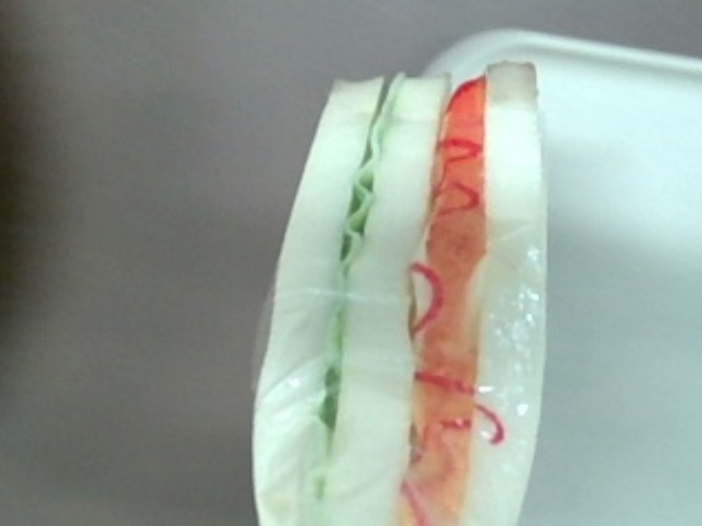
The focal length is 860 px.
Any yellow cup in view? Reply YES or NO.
NO
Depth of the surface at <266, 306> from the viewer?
0.287 m
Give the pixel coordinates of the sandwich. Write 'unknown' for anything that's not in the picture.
<402, 367>
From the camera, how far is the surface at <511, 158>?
0.152 m
